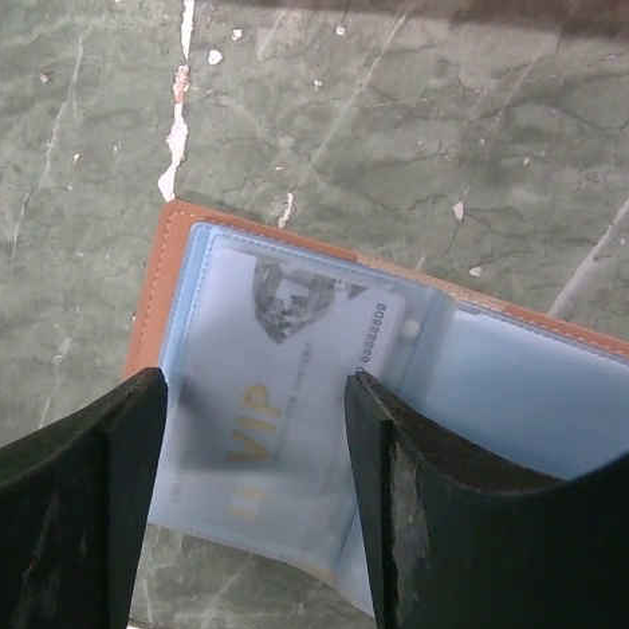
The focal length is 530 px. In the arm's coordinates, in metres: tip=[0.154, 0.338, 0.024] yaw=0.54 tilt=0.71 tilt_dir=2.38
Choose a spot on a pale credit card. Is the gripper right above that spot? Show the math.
Pale credit card: at (279, 331)
Going straight down, the gripper lands at: (268, 372)
Offset right in the image ≈ 0.003 m
Offset up in the image ≈ 0.012 m
Image right, in the arm's axes = (cos(yaw), sin(yaw)) = (cos(0.54), sin(0.54)) = (0.858, 0.514)
Image up, in the arm's axes = (-sin(yaw), cos(yaw)) = (-0.514, 0.858)
Move = offset right × image right + offset up × image up = 0.003 × (0.858, 0.514) + 0.012 × (-0.514, 0.858) = (-0.004, 0.012) m
New position = tip + move = (0.154, 0.338) + (-0.004, 0.012) = (0.150, 0.350) m
Distance to move = √((-0.004)² + 0.012²) = 0.013 m
Lined up (within 0.02 m)? 0.013 < 0.02, so yes
